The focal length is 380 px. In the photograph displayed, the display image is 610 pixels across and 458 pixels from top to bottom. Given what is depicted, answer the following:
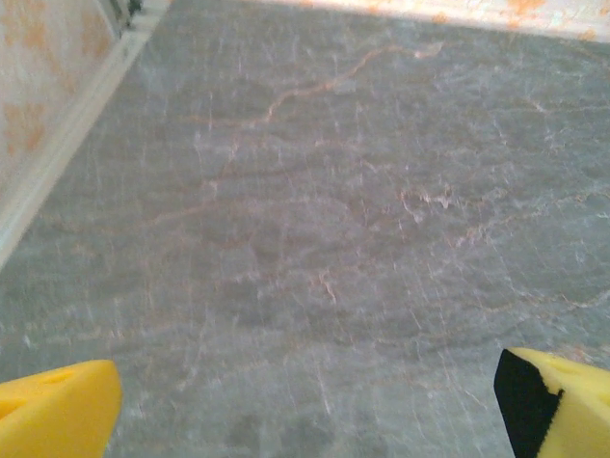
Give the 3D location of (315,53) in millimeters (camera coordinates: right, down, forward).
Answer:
(10, -168, 363)

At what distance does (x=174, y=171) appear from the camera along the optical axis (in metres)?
0.297

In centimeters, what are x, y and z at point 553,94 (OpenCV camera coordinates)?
(22.0, -12.0, 33.5)

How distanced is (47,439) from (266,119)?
0.286 m

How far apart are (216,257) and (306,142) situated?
0.121 m

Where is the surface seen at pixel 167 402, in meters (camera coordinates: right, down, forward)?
(-0.080, 0.101, 0.218)

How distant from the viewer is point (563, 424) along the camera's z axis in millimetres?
70

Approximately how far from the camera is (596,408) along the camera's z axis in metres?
0.064

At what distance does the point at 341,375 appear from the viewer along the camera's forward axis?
0.225 meters

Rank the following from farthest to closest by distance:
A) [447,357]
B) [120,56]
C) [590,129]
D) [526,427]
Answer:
[120,56] → [590,129] → [447,357] → [526,427]

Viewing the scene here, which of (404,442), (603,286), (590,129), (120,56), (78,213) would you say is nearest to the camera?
(404,442)

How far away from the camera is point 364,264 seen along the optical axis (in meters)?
0.259

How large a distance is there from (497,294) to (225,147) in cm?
22.9

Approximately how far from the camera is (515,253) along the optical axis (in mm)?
262

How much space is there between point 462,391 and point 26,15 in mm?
465

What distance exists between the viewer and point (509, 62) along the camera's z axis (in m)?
0.355

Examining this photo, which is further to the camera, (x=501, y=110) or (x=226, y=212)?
(x=501, y=110)

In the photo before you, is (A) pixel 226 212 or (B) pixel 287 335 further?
(A) pixel 226 212

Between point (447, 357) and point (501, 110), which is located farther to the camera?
point (501, 110)

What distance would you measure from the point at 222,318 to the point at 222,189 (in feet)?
0.328

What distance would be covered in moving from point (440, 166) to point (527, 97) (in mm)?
117

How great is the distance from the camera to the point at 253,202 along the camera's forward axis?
283 millimetres

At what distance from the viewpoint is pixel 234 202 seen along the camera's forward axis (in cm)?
28.3
